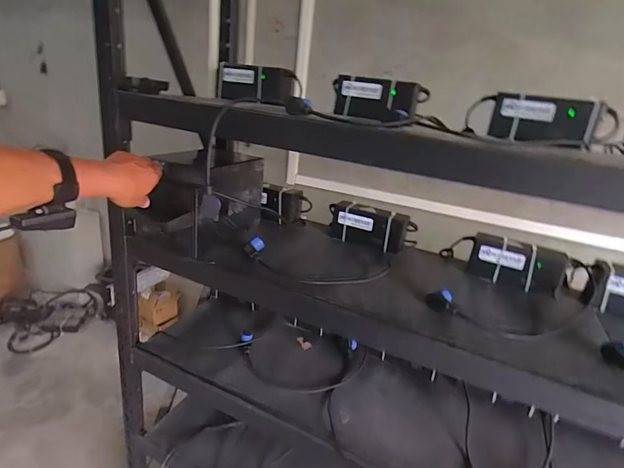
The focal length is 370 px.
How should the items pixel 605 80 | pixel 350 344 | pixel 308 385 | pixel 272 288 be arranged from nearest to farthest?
pixel 272 288, pixel 308 385, pixel 350 344, pixel 605 80

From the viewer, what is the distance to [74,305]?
6.986ft

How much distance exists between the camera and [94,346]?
1919mm

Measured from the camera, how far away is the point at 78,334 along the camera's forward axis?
77.14 inches

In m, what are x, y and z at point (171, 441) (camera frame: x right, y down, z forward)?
(-0.383, 0.567, 1.020)

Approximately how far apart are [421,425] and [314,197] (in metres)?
1.05

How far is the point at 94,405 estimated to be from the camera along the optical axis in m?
1.60

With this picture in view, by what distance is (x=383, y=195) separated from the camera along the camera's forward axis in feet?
4.86

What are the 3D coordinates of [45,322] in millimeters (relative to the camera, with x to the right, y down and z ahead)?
(-1400, 467, 1959)

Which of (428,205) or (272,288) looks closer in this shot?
(272,288)

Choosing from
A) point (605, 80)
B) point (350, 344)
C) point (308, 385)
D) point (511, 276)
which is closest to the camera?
point (511, 276)

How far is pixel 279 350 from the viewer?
3.140ft

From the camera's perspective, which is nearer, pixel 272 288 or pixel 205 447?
pixel 272 288

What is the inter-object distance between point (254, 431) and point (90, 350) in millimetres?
1320

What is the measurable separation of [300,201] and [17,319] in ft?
6.32

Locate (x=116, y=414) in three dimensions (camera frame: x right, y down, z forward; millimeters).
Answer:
(-816, 755, 1559)

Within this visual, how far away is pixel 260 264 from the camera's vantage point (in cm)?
74.8

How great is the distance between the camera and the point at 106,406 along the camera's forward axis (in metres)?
1.60

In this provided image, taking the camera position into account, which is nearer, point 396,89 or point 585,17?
point 396,89

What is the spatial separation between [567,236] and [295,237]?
0.99 metres

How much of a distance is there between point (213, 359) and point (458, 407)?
0.58 meters

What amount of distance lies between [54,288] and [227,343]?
1771 millimetres

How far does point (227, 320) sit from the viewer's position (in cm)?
104.1
